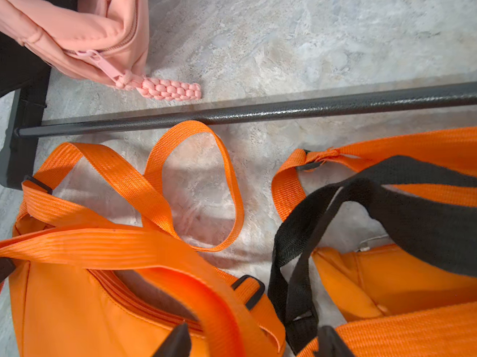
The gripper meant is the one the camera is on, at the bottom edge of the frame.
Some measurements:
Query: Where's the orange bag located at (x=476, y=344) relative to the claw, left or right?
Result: right
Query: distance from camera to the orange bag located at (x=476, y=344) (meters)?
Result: 0.121
